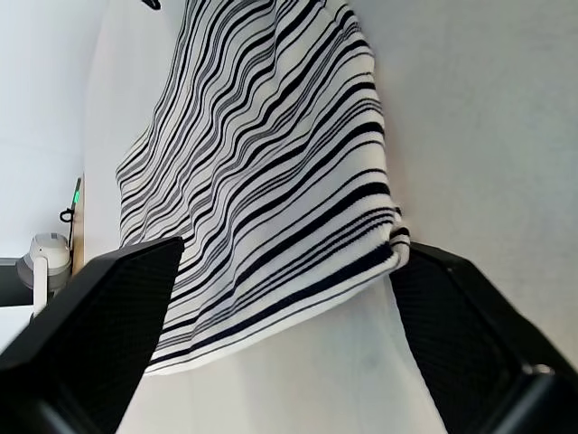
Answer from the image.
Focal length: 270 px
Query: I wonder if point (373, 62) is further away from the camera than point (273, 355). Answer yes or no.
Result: no
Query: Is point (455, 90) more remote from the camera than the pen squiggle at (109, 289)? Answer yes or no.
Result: not in this picture
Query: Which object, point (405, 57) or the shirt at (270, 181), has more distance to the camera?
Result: shirt at (270, 181)
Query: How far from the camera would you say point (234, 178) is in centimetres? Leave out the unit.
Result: 17.0
